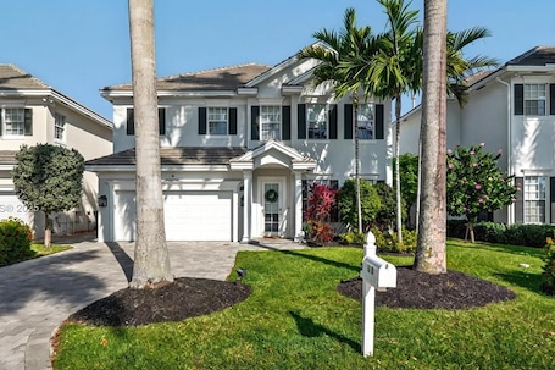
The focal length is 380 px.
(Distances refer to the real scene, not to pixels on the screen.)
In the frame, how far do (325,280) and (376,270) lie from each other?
353 centimetres

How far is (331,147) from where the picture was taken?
15.5 meters

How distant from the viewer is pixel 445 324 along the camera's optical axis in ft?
15.6

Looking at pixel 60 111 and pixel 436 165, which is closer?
pixel 436 165

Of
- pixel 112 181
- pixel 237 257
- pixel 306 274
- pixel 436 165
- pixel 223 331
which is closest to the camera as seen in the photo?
pixel 223 331

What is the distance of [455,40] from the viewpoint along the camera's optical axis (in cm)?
1109

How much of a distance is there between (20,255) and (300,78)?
1124cm

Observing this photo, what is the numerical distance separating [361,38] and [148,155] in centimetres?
828

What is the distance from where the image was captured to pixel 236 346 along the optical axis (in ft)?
13.9

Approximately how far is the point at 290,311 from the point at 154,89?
13.3 ft

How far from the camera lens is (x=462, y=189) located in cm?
1311

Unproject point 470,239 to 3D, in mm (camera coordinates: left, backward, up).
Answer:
(-7252, -14160, -2083)

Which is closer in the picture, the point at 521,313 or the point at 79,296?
the point at 521,313

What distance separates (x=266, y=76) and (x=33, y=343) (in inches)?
516

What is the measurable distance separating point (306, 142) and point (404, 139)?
320 inches

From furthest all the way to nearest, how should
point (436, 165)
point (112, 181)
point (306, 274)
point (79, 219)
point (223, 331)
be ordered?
1. point (79, 219)
2. point (112, 181)
3. point (306, 274)
4. point (436, 165)
5. point (223, 331)

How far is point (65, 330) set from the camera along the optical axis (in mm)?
4740

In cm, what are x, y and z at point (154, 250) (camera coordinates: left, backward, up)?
(193, -581, -103)

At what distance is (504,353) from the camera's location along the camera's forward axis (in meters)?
4.05

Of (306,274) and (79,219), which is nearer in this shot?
(306,274)

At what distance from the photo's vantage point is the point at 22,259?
10.7 m

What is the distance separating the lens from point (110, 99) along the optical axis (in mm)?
16373

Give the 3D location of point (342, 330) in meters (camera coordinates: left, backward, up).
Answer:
(-0.82, -4.66, -1.84)
